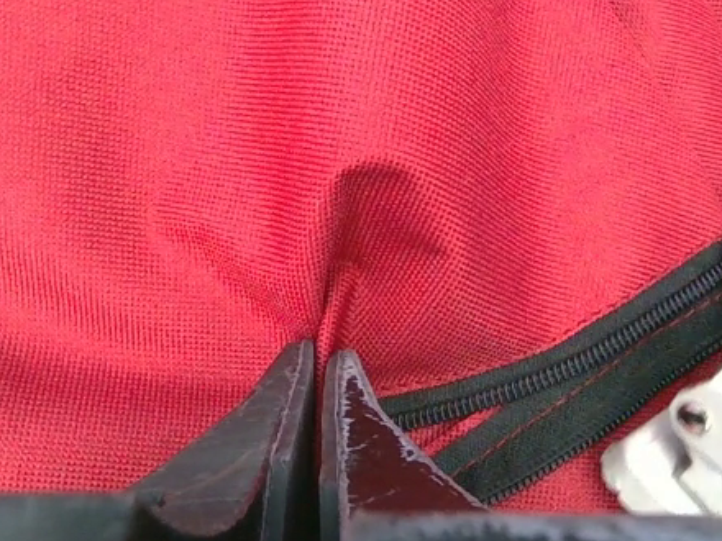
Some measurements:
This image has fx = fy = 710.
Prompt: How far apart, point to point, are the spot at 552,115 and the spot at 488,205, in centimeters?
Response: Approximately 2.7 centimeters.

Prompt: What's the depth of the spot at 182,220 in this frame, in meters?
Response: Approximately 0.144 meters.

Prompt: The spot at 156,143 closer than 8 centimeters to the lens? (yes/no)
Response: No.

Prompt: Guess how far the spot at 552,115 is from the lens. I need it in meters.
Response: Approximately 0.152 meters.

